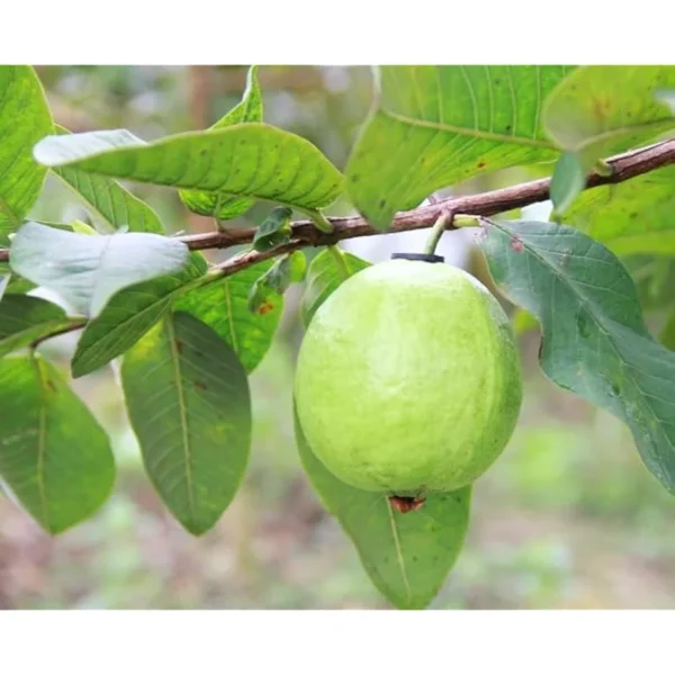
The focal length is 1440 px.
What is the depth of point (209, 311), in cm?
63.8
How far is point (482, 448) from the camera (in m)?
0.504
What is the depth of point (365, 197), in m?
0.478
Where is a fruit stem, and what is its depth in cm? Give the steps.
Position in the image: (437, 232)
Edge pixels: (426, 254), (448, 212)
Apparent size = √((448 - 426)² + (254 - 212)²) = 47 px
Physical size ≈ 1.8 cm
Distance = focal length × physical size / apparent size = 1440 × 1.8 / 47 = 55.1 cm
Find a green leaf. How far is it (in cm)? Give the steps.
Position in the image: (206, 161)
Edge pixels: (35, 147), (341, 177)
Apparent size = √((341 - 35)² + (177 - 147)²) = 307 px
Physical size ≈ 10.2 cm
Distance = focal length × physical size / apparent size = 1440 × 10.2 / 307 = 47.8 cm
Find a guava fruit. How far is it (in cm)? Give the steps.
Position in the image: (408, 380)
Edge pixels: (386, 491), (433, 263)
Apparent size = √((433 - 386)² + (491 - 263)²) = 233 px
Physical size ≈ 8.1 cm
Distance = focal length × physical size / apparent size = 1440 × 8.1 / 233 = 50.1 cm
